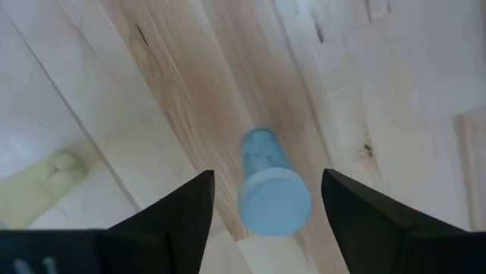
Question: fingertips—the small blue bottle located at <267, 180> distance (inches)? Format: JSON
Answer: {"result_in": 1.1}

